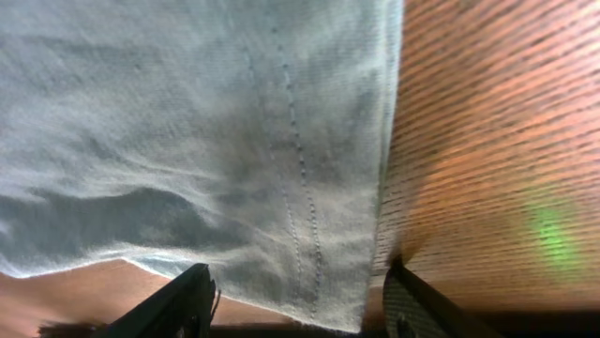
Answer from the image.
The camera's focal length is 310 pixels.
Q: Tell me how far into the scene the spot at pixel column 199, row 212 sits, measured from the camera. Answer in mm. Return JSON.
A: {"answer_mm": 92}
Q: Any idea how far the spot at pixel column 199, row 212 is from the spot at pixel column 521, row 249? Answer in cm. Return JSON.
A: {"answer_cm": 8.7}
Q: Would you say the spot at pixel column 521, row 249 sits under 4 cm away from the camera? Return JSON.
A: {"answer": false}
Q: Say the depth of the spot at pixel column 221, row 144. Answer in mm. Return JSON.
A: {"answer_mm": 68}
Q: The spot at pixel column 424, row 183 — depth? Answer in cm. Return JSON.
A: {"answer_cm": 6.4}
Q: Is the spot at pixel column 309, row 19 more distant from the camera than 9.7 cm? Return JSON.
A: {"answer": false}
